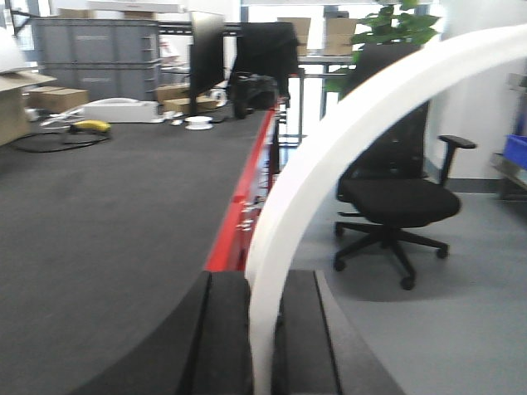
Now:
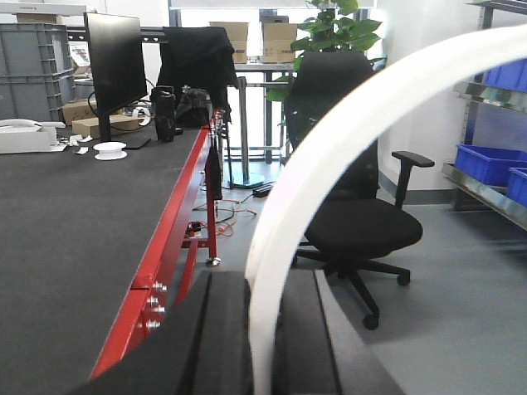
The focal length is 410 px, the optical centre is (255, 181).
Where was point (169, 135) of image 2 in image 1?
[243, 113]
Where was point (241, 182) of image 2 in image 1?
hidden
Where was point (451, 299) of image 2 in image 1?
[488, 275]
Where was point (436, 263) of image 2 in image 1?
[477, 244]
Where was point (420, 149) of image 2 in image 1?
[471, 140]
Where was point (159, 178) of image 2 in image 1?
[235, 144]
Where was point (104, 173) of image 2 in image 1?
[196, 138]
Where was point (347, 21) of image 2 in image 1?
[407, 17]
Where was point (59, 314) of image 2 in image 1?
[183, 212]
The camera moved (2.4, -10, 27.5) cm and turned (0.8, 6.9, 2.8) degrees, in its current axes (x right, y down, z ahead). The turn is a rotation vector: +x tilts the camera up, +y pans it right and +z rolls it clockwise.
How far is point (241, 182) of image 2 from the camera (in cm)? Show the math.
In image 1: hidden, so can't triangulate
Depth ≈ 332.6 cm
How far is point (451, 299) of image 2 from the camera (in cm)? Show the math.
In image 1: (488, 275)
Lens distortion: small
Corrected for the turn = (488, 275) rotated by (-0.8, -6.9, -2.8) degrees = (431, 266)
Parallax in y = 266 − 299 = -33 px
Pixels from centre = 266 − 181 = 85 px
Depth = (focal length × move down − pixels from centre × move ahead) ÷ parallax = (410 × (-10) − 85 × 27.5) ÷ (-33) = (-4100 − 2337.5) ÷ (-33) = -6437.5 ÷ (-33) = 195.1 cm
